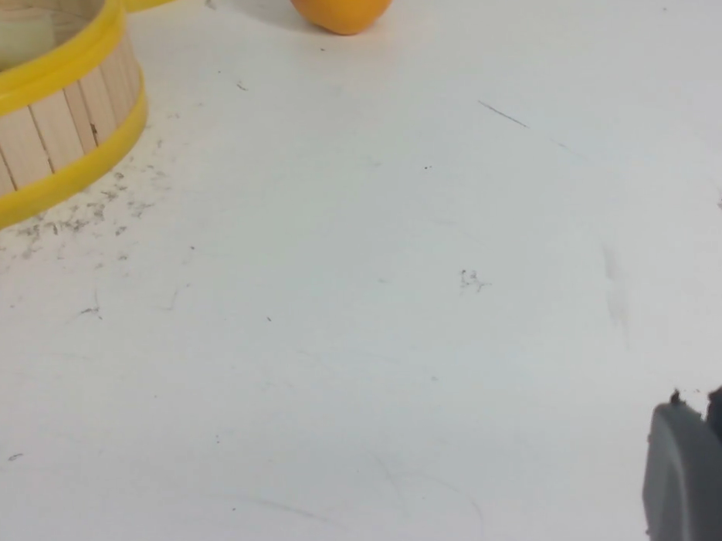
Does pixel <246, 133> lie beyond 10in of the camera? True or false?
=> True
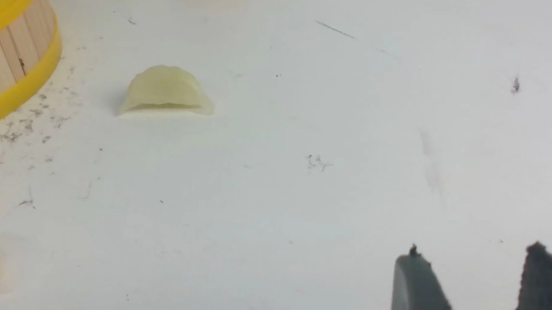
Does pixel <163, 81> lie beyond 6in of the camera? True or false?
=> True
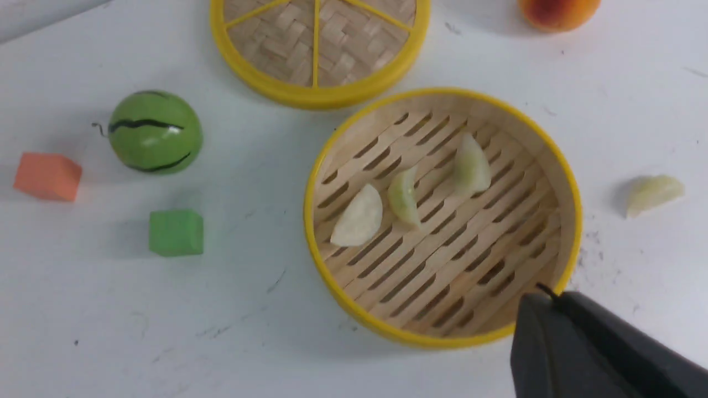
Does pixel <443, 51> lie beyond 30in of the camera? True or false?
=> False
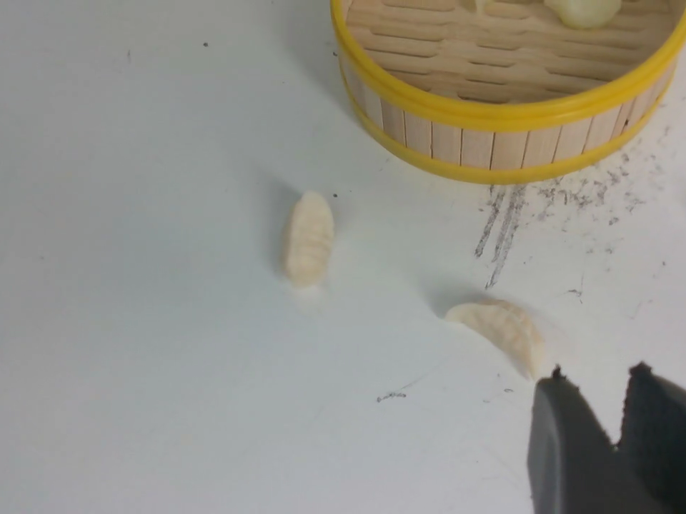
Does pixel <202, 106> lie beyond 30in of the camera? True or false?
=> False
